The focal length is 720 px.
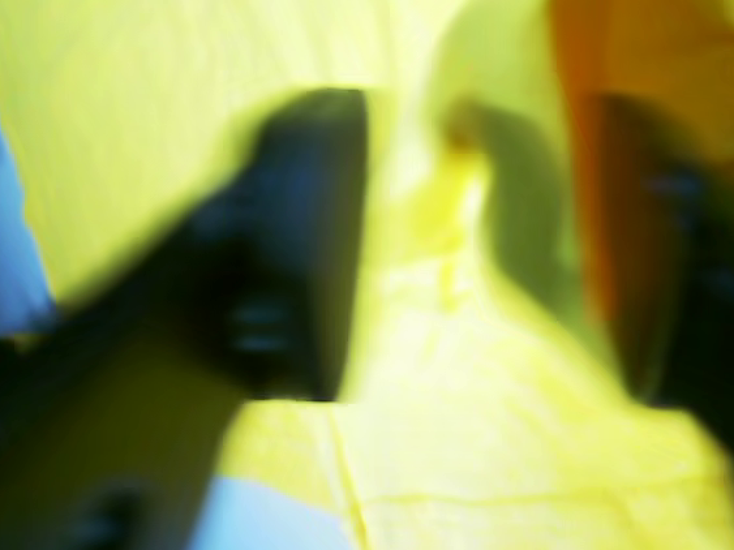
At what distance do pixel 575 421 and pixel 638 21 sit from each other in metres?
0.097

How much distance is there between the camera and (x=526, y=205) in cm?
14.6

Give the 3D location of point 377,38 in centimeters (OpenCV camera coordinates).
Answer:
(0.3, -6.3, 18.6)

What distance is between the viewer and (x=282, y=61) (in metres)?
0.227

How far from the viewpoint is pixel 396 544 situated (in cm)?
26.3

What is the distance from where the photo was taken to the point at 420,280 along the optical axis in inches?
7.98

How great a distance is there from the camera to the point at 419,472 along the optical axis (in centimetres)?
23.6

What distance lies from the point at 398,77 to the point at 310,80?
4.3cm

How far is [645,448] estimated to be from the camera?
0.508ft

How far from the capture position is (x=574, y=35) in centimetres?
12.3

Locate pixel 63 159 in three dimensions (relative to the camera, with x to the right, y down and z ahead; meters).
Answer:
(-0.182, -0.072, 0.463)

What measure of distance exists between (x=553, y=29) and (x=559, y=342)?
6.7cm

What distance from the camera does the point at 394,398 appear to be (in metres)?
0.234

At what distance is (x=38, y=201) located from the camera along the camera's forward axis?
1.793 ft

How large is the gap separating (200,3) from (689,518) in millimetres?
225

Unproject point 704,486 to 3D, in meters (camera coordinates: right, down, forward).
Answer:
(0.071, 0.044, 0.145)
